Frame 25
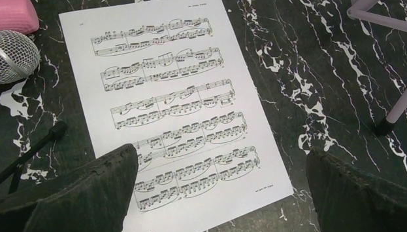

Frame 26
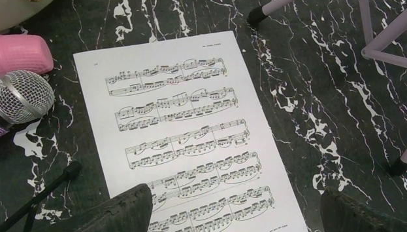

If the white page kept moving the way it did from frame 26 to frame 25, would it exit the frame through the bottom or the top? the top
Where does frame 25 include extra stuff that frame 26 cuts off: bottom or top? bottom
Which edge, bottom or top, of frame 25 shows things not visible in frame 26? bottom
